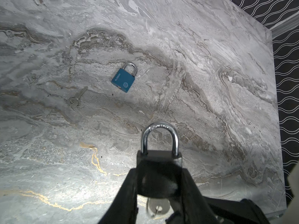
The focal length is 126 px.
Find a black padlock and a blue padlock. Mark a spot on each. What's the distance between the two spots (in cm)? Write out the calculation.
Black padlock: pixel (159, 164), depth ≈ 8.4 cm
Blue padlock: pixel (122, 79), depth ≈ 26.0 cm
Gap in the image plane ≈ 11.5 cm
Depth gap = 26.0 - 8.4 = 17.6 cm
Straight-line distance = √(gap in the image plane² + depth gap²) = √(11.5² + 17.6²) = 21.0 cm
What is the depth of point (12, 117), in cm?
19.5
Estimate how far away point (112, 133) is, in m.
0.251
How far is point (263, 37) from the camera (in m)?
0.566
